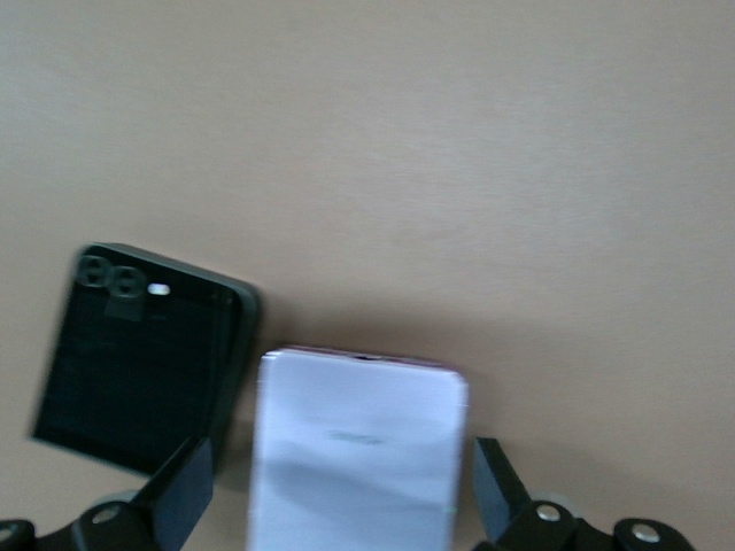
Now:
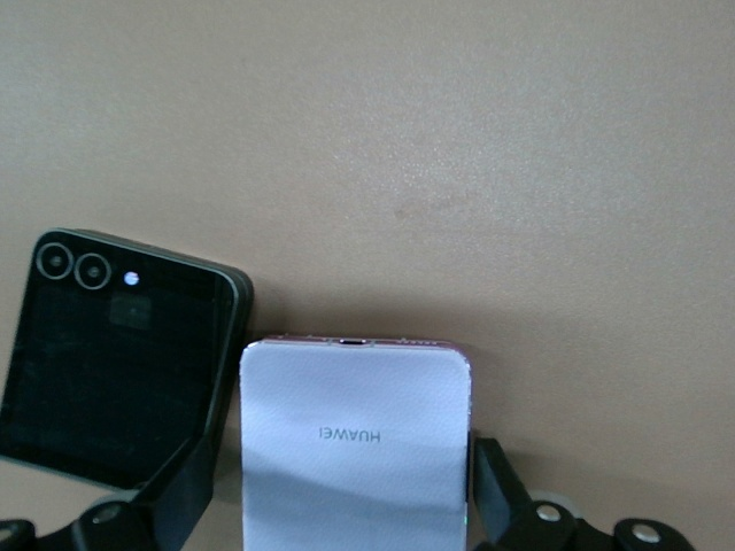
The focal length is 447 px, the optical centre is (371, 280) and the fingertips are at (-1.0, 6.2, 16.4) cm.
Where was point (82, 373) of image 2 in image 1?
[112, 370]
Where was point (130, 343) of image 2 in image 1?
[154, 346]
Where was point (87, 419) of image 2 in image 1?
[115, 410]
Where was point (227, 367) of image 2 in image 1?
[237, 370]
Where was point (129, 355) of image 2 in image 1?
[152, 355]
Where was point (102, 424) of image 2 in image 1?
[128, 415]
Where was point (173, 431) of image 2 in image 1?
[189, 423]
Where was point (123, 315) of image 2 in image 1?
[149, 320]
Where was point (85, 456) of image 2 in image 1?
[112, 443]
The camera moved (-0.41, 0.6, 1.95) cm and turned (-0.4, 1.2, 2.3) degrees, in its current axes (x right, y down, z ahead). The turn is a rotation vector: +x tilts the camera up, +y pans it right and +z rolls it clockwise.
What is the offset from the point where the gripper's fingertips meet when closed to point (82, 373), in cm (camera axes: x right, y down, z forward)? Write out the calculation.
Match in image 1: (112, 370)
Lens distortion: small
With the camera's turn undone = (112, 370) rotated by (0.4, -1.2, -2.3) degrees = (104, 378)
Shift in x = 104 - 82 = 22 px
Pixels from centre = 104 - 371 = -267 px
Depth = (focal length × move right - pixels from centre × move ahead) / shift = (447 × (-0.41) - (-267) × 1.95) / 22 = (-183.27 - (-520.65)) / 22 = 337.38 / 22 = 15.3 cm
Right of the camera ≈ -10.0 cm
Down from the camera ≈ 3.3 cm
From the fingertips = (right, down, depth) - fingertips = (-10.0, 3.3, 15.3) - (-1.0, 6.2, 16.4) = (-9.0, -2.9, -1.1) cm
Would closing now pinch that exact spot? no
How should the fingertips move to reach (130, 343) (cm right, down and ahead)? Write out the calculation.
Match in image 1: (154, 346)
Lens distortion: small, but the shift is too small to rely on once the turn is undone
Depth by eye ≈ 14.5 cm
Right of the camera = (x - centre x) × depth / focal length = (130 - 371) × 14.5 / 447 = -7.8 cm
Down from the camera = (y - centre y) × depth / focal length = (343 - 280) × 14.5 / 447 = 2.0 cm
From the fingertips = (right, down, depth) - fingertips = (-7.8, 2.0, 14.5) - (-1.0, 6.2, 16.4) = (-6.8, -4.2, -1.9) cm
Would closing now pinch that exact spot? no
